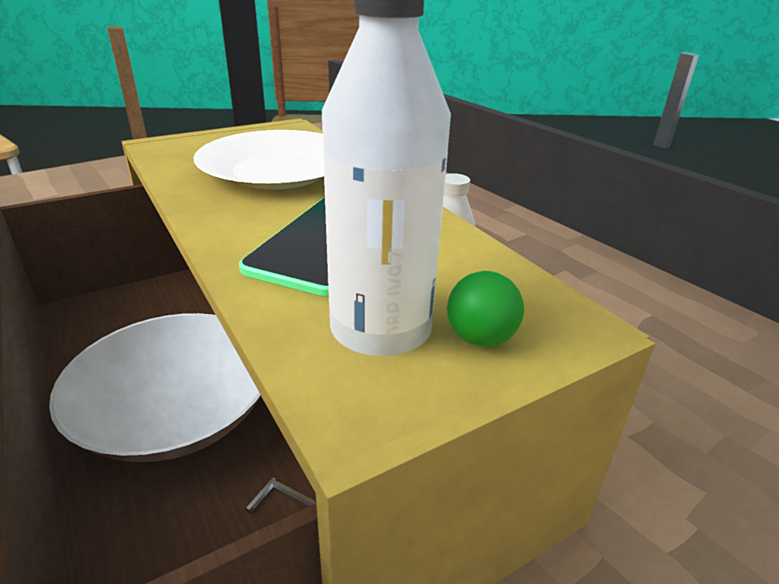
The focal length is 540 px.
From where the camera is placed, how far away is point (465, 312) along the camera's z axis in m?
0.289

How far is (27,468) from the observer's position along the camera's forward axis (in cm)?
33.1

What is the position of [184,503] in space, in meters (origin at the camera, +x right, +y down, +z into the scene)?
(-0.151, 0.156, 0.400)

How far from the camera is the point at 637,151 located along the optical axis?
127.55 inches

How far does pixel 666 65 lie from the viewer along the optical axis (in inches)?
147.31

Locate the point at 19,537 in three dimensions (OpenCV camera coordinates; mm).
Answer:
(-187, 124, 274)

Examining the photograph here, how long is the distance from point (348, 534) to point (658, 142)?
3.633 m

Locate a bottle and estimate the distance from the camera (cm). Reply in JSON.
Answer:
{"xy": [384, 182], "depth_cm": 24.6}

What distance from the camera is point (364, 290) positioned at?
0.919 feet

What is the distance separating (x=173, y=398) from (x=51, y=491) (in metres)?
0.122

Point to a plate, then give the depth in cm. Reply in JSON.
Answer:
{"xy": [265, 159], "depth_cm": 55.0}

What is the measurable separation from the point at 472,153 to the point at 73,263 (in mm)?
652

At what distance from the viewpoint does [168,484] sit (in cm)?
41.3

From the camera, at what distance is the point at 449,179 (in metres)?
0.559

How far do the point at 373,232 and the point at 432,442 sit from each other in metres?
0.103

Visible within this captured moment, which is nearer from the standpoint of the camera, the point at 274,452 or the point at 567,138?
the point at 274,452

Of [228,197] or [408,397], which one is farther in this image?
[228,197]

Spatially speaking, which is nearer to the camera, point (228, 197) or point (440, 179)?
point (440, 179)

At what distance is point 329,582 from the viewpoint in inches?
10.37
